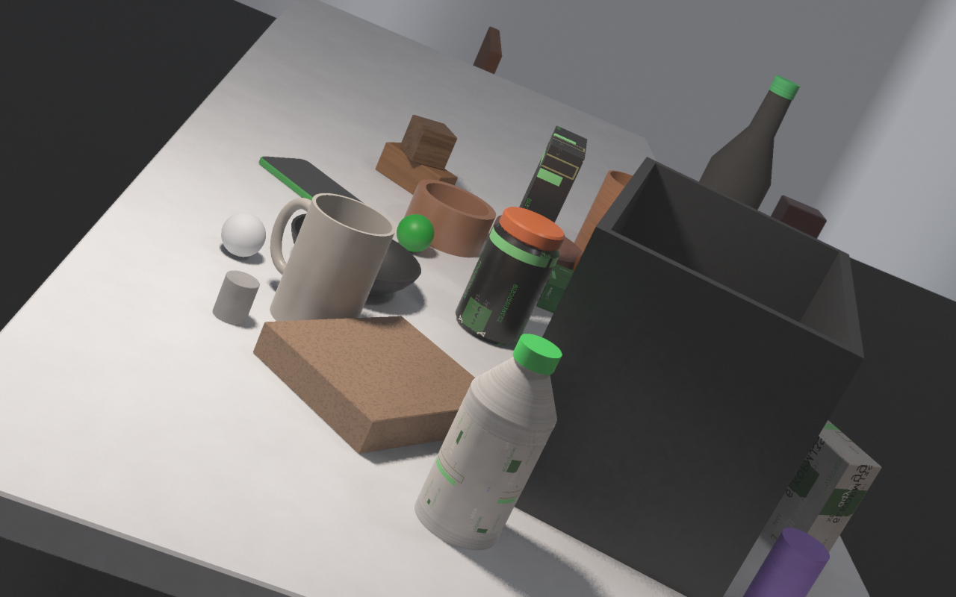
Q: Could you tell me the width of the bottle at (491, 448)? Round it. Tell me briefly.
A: In reality, the bottle at (491, 448) is 6 centimetres wide.
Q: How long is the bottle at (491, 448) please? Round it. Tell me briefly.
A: Tip to tip, the bottle at (491, 448) measures about 15 centimetres.
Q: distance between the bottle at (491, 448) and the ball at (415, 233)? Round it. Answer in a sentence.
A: A string stretched from the bottle at (491, 448) to the ball at (415, 233) would measure 51 centimetres.
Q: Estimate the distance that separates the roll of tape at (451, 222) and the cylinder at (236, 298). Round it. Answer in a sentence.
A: The distance of the roll of tape at (451, 222) from the cylinder at (236, 298) is about 40 centimetres.
